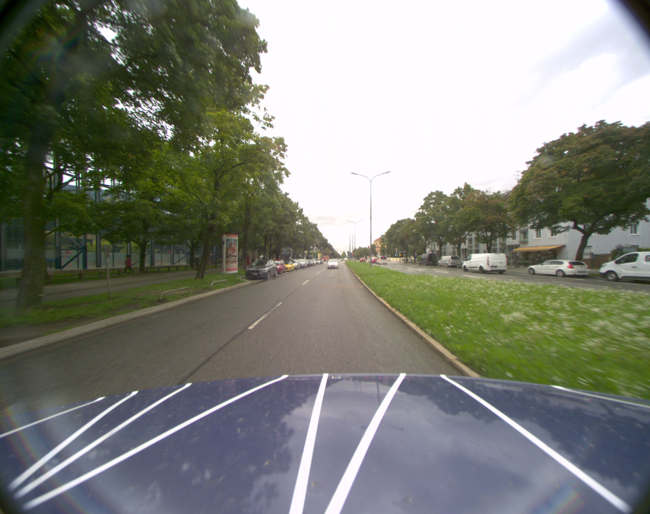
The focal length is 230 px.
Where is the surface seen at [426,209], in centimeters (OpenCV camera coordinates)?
(2239, -1112, 5099)

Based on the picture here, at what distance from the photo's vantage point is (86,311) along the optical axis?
686 cm

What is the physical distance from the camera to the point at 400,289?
31.1 feet

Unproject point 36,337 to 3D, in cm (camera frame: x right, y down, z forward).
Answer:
(-626, 169, 494)

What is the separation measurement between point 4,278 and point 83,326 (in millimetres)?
20221

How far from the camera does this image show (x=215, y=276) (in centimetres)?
1886

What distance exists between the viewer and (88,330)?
5.42m

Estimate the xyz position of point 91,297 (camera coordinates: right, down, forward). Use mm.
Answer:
(-9884, 1602, 9601)

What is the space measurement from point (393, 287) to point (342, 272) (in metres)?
14.1

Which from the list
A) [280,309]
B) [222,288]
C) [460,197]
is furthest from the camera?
[460,197]

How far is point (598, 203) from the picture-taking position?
1659cm

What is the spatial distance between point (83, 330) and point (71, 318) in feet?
3.86

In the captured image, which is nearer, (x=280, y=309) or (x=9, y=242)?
(x=280, y=309)

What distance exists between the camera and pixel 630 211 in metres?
19.1

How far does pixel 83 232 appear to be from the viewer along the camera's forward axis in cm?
1997

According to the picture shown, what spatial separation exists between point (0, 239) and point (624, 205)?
47869 mm

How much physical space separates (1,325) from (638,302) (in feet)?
52.8

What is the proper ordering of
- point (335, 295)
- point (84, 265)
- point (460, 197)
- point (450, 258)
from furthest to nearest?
point (460, 197)
point (450, 258)
point (84, 265)
point (335, 295)

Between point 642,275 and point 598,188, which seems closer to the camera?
point 642,275

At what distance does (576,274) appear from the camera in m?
17.8

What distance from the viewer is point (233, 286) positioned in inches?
526

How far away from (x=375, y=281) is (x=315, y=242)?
5262cm

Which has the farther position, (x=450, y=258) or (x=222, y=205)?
(x=450, y=258)
